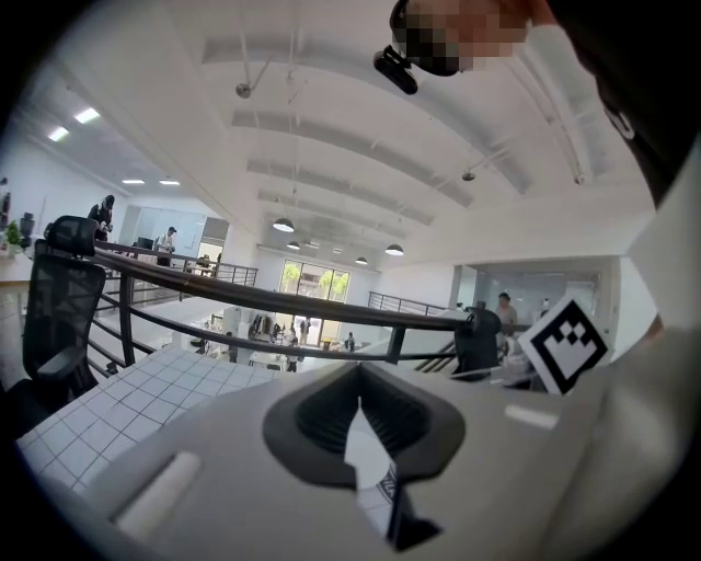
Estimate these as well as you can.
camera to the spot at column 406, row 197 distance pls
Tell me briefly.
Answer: I'd estimate 395 cm.
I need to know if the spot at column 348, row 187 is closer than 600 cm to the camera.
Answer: yep
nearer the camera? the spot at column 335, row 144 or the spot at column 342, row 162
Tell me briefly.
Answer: Going with the spot at column 335, row 144.
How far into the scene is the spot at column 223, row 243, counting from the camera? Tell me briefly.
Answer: About 374 cm from the camera.
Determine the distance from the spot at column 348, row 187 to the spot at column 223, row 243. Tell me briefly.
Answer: About 366 cm apart.
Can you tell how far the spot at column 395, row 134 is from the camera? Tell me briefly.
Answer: That's 220 cm.
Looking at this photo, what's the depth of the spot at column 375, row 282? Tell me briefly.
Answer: About 634 cm from the camera.
